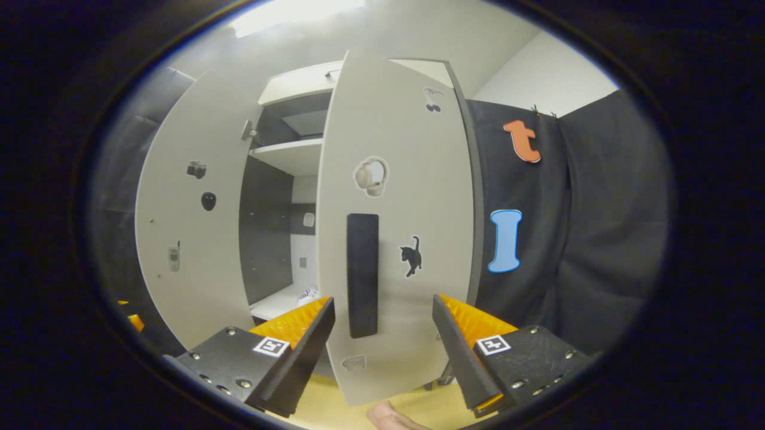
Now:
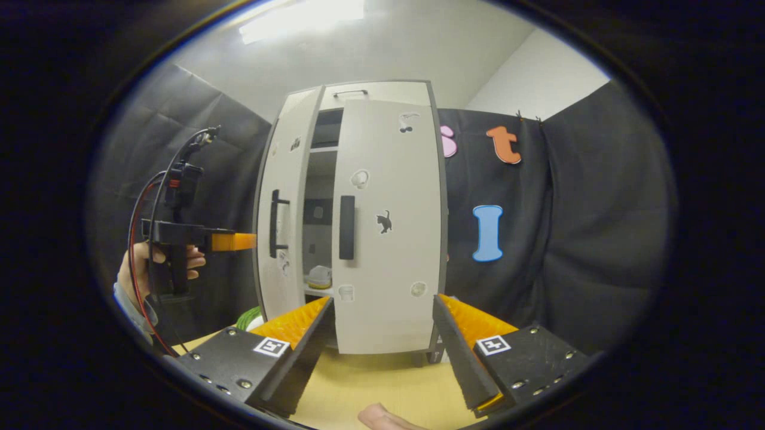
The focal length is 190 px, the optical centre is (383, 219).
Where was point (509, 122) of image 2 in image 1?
[526, 117]
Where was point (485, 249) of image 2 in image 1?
[502, 259]
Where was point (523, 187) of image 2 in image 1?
[542, 189]
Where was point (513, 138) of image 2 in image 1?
[531, 135]
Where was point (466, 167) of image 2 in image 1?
[483, 165]
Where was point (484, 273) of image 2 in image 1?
[500, 285]
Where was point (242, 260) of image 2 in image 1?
hidden
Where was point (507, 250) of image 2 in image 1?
[524, 259]
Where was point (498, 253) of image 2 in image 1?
[515, 263]
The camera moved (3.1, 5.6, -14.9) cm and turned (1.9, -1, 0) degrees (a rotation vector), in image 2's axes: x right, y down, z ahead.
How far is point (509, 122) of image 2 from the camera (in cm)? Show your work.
Same point in image 1: (526, 117)
Lens distortion: too large to triangulate
Estimated depth ≈ 86.3 cm
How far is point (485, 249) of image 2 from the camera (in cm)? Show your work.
Same point in image 1: (502, 259)
Lens distortion: too large to triangulate
Estimated depth ≈ 86.0 cm
